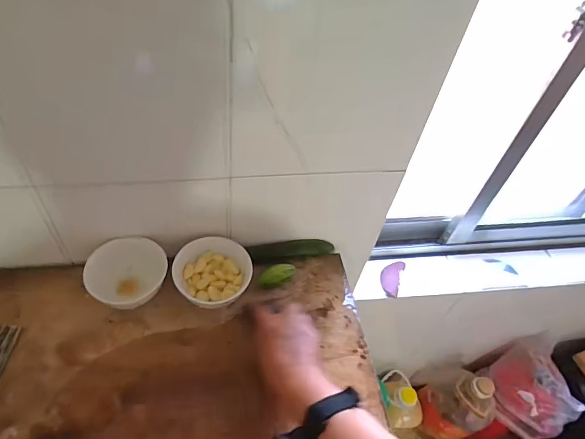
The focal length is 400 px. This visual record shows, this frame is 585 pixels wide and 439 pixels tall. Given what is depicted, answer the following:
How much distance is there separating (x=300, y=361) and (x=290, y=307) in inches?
3.12

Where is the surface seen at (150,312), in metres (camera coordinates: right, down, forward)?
(-0.200, 0.131, 0.542)

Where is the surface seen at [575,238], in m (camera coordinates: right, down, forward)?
(0.709, 0.048, 1.076)

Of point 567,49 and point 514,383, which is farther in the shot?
point 514,383

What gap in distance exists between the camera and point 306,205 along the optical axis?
0.64 metres

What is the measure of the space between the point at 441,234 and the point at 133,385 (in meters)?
0.71

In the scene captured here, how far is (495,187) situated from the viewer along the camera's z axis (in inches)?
31.31

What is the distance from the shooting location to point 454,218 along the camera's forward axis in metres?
0.88

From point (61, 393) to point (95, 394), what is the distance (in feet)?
0.14

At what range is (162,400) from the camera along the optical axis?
0.48 metres

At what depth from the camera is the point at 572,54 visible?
621 millimetres

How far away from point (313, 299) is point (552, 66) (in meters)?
0.50

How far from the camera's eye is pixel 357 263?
27.89 inches

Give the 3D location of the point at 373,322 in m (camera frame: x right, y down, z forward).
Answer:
(0.234, 0.301, 1.188)

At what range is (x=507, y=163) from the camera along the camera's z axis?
75.3cm

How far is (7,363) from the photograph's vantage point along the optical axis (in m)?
0.47

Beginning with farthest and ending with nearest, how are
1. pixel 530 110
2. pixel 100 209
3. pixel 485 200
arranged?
pixel 485 200 > pixel 530 110 > pixel 100 209

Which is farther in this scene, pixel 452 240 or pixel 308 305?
pixel 452 240

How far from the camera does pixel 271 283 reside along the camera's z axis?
1.931 feet

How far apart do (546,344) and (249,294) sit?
925 millimetres

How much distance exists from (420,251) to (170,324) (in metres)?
0.61

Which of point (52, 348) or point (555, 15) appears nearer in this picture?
point (52, 348)

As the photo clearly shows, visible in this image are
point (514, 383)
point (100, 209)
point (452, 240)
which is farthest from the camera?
point (514, 383)
